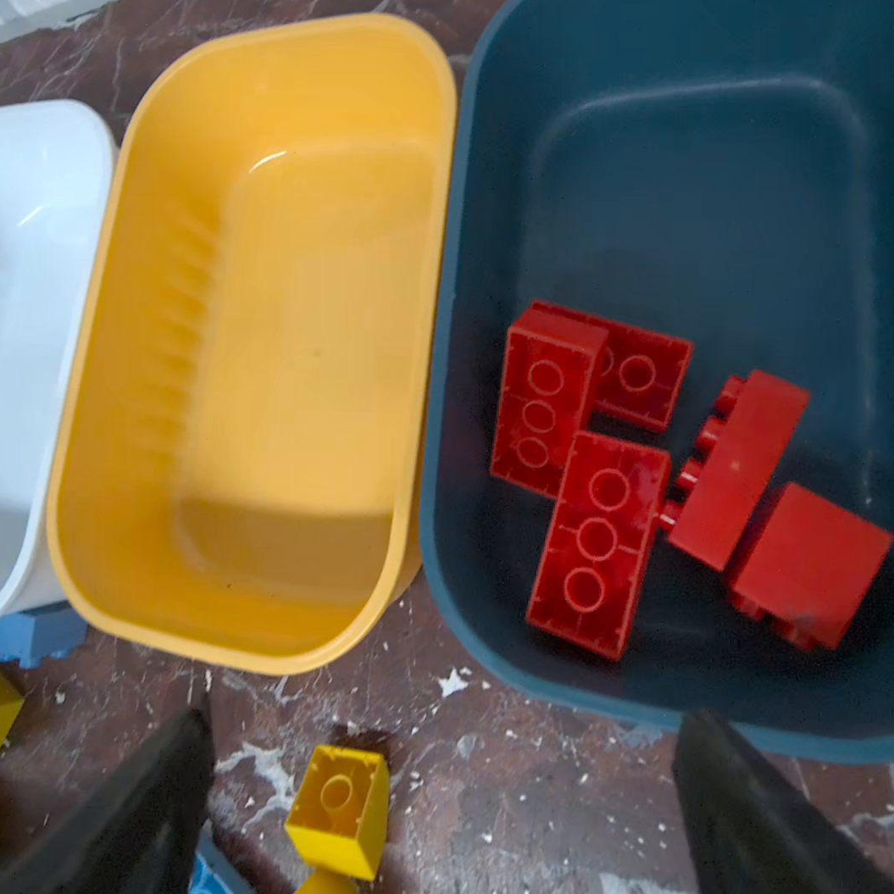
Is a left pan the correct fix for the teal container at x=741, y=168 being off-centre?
no
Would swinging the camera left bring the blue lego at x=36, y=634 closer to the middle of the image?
yes
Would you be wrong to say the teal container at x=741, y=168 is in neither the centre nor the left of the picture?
no
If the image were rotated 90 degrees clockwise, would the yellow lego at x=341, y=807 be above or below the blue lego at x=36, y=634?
below
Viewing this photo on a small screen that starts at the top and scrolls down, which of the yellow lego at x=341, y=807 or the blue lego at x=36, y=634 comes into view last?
the yellow lego
